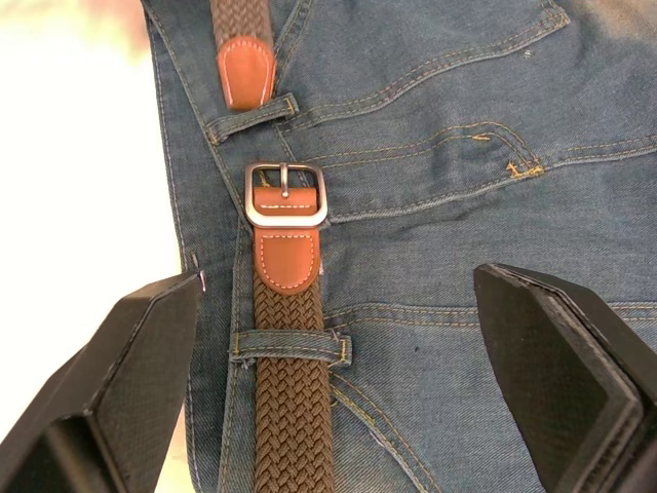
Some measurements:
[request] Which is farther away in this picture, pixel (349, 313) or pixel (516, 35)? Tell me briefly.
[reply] Looks like pixel (516, 35).
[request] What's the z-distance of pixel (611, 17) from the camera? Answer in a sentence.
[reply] The camera is 10.3 inches from pixel (611, 17).
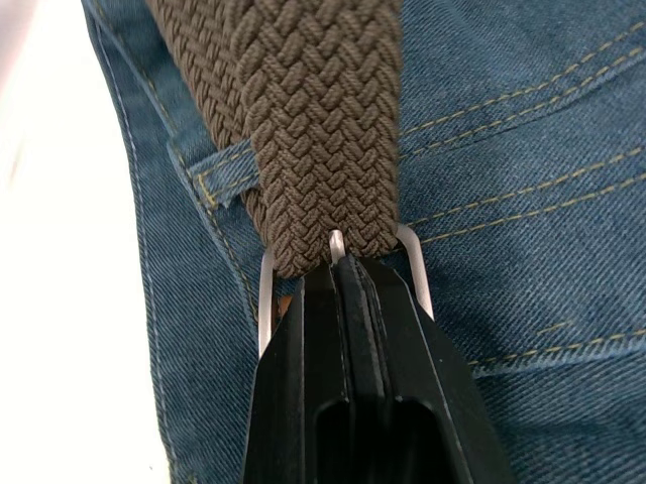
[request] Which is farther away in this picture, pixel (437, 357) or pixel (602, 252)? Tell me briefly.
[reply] Looks like pixel (602, 252).
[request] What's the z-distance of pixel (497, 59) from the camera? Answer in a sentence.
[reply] The camera is 4.4 inches from pixel (497, 59).
